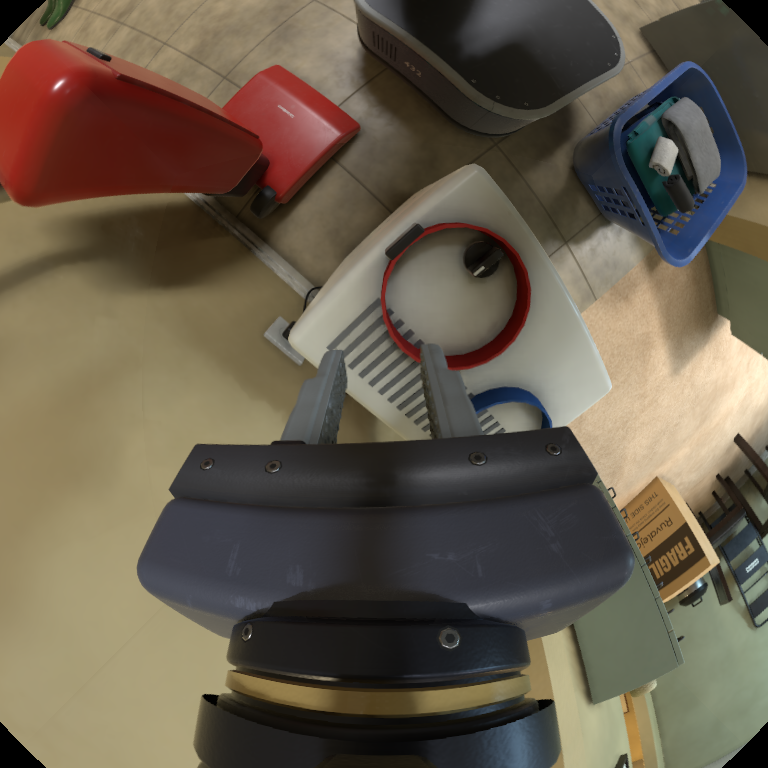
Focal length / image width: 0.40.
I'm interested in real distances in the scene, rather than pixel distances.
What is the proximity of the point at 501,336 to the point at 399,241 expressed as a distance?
132 mm

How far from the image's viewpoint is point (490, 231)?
0.21m

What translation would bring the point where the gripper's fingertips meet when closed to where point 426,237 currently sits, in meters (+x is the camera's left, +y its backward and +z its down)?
(-0.036, -0.074, -0.112)

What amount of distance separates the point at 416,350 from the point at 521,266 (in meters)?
0.12

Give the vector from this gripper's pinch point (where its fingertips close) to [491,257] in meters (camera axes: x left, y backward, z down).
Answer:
(-0.087, -0.059, -0.090)

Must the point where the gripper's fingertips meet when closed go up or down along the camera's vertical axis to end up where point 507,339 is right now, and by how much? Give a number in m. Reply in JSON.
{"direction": "up", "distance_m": 0.030}

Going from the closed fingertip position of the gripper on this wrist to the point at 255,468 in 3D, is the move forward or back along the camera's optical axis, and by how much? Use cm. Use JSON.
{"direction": "back", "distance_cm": 9.2}

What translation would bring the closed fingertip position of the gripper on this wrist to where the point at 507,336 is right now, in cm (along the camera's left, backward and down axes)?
(-11.5, -10.4, -3.3)

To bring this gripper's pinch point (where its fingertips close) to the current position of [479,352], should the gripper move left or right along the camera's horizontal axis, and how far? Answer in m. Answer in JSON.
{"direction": "right", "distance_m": 0.092}

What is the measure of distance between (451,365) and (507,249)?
0.12 m

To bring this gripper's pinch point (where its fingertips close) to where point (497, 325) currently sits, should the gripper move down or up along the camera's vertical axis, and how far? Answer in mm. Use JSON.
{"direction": "up", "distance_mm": 45}

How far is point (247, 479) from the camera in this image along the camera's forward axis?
0.07 meters

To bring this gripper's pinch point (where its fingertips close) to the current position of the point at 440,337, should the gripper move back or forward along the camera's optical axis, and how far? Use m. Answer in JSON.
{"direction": "forward", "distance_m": 0.122}

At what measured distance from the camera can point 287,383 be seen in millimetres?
461

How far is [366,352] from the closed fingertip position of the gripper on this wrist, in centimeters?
13.1

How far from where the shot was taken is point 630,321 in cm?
80.5

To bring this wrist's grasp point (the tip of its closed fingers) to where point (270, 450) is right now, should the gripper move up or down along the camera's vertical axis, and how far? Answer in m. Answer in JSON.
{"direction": "down", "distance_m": 0.029}

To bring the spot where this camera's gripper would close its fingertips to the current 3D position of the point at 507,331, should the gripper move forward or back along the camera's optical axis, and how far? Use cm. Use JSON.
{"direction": "forward", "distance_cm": 10.8}

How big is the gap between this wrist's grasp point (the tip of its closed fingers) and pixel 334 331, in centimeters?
13.3

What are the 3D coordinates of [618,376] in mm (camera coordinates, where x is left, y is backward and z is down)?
(-876, -919, -28)
